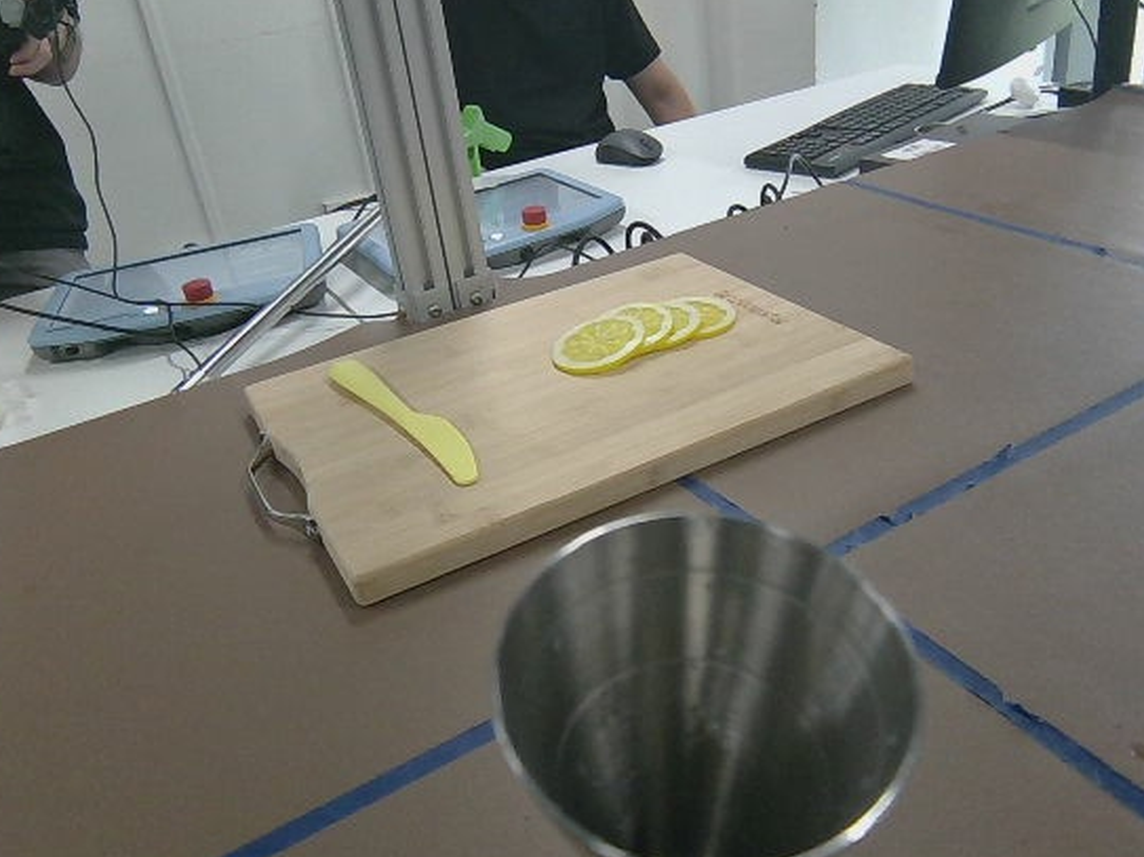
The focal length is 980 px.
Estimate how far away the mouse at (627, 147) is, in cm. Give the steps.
Real size ≈ 9.4 cm
Endpoints: (597, 147), (662, 147)
Size in the image = 662 - 597 = 65 px
Distance from the camera = focal length * real size / size in the image = 980 * 9.4 / 65 = 141.7 cm
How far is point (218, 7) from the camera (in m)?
2.26
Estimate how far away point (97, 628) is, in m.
0.44
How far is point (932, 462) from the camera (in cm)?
49.0
